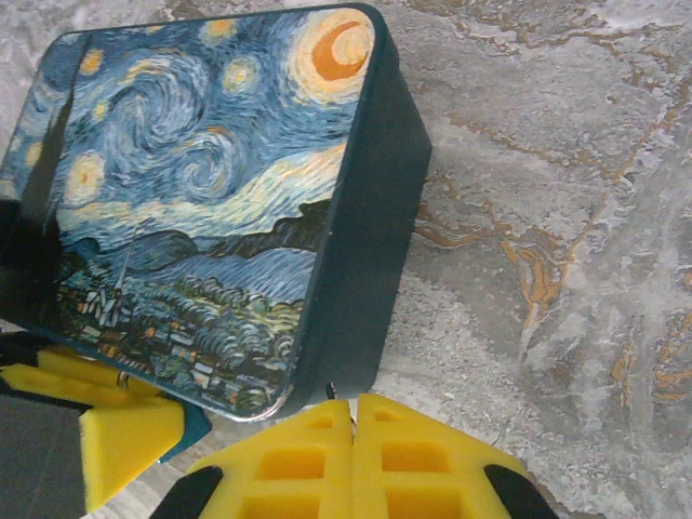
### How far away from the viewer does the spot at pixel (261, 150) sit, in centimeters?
about 12.9 centimeters

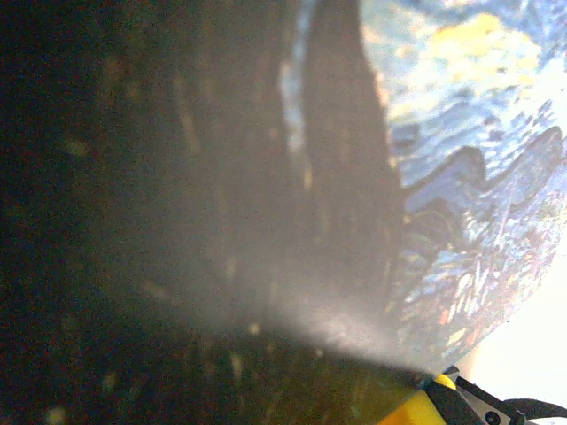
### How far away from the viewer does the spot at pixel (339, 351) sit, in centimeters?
about 4.6 centimeters

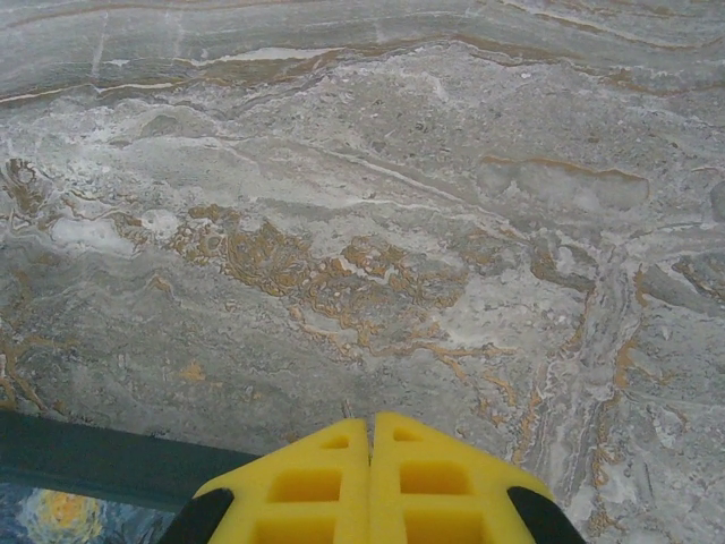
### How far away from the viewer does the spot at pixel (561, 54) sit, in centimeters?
about 19.9 centimeters

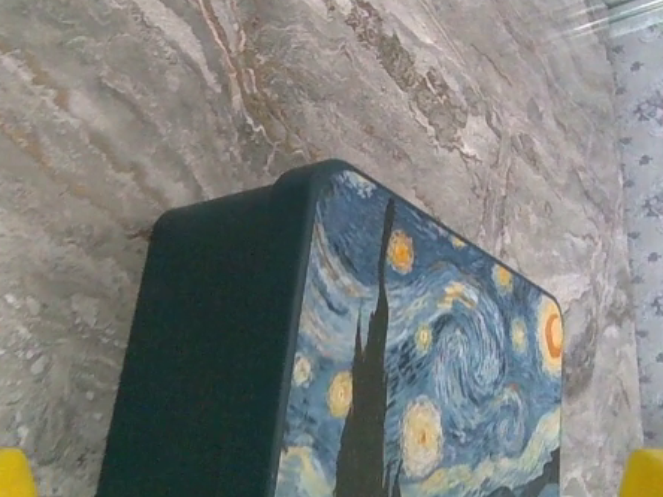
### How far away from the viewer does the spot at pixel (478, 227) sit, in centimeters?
about 38.0 centimeters

